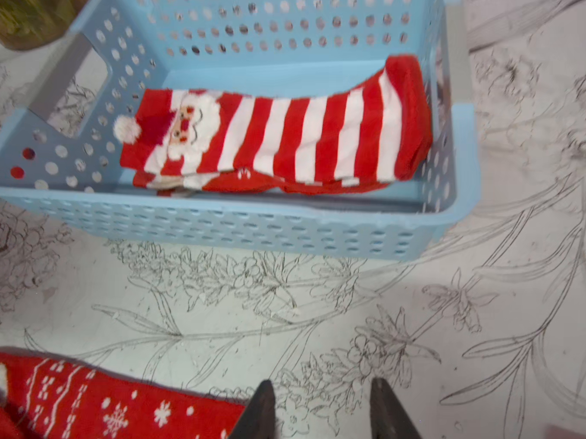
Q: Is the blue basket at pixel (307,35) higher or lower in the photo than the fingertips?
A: higher
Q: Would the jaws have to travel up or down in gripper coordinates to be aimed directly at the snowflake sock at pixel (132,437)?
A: down
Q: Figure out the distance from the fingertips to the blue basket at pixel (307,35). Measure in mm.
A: 285 millimetres
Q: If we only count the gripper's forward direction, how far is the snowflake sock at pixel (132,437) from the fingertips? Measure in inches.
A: 1.8 inches
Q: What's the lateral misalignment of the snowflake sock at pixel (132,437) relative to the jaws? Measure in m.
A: left by 0.121 metres
